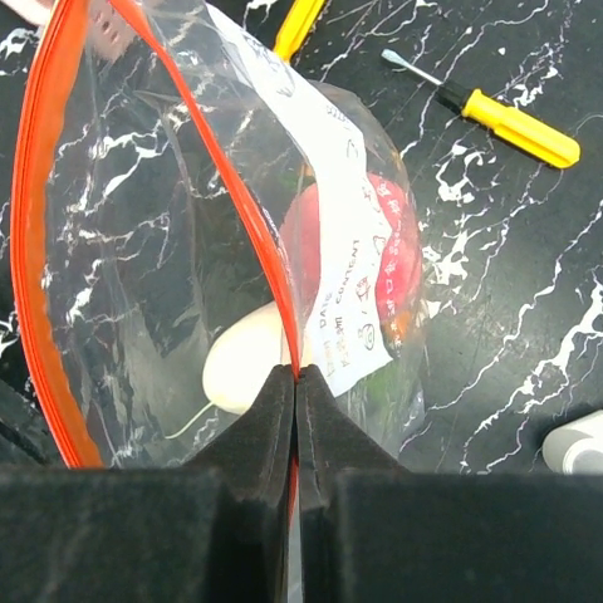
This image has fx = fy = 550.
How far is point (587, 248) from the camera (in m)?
0.370
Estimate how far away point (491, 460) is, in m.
0.378
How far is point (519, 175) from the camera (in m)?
0.373
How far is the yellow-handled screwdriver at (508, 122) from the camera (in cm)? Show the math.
True size ≈ 14.8 cm
Opposite edges: (382, 55), (577, 160)
Size in the image = √((577 − 382)² + (160 − 55)²) = 221 px
Depth = focal length × true size ÷ size in the image = 550 × 14.8 ÷ 221 = 36.8 cm
